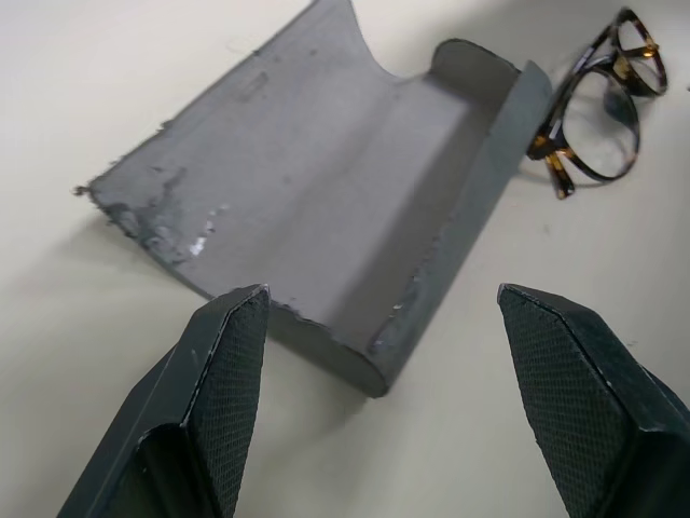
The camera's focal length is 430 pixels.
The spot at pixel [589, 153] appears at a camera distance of 19 centimetres.
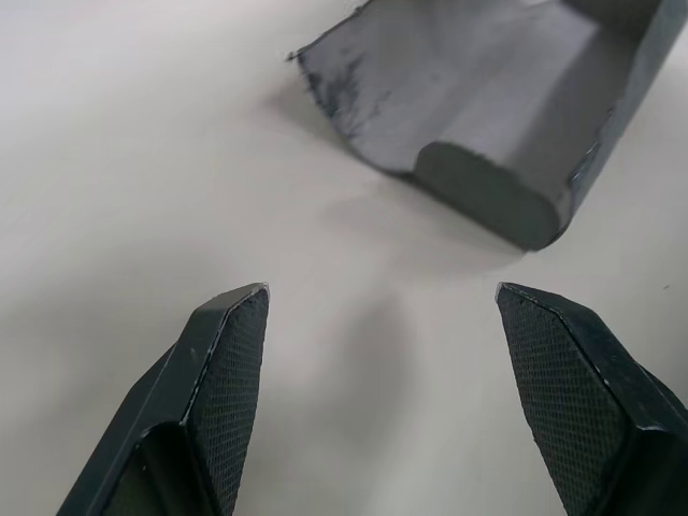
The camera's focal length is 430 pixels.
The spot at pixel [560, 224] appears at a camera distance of 13 centimetres.
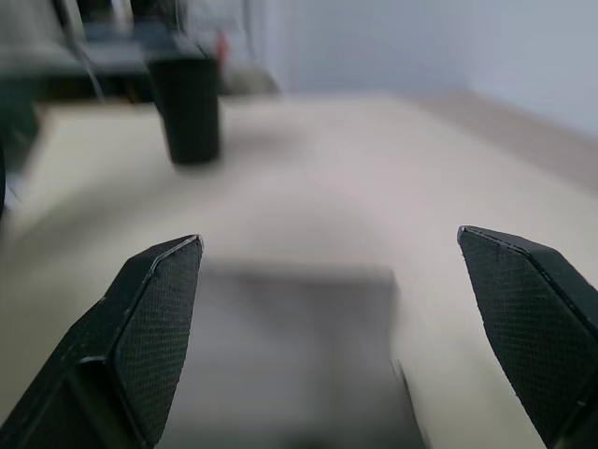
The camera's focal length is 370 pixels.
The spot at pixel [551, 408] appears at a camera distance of 6 centimetres.
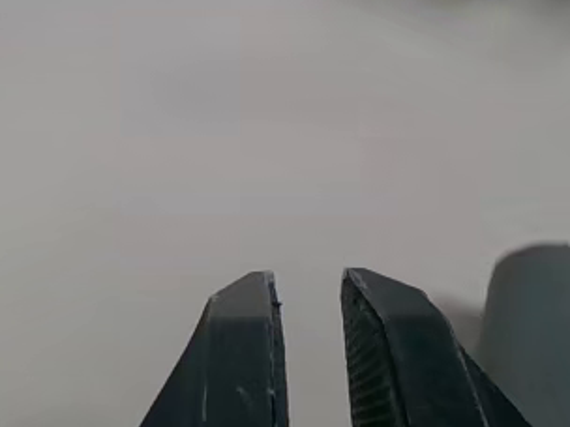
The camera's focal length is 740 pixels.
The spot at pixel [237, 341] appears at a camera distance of 8 centimetres.
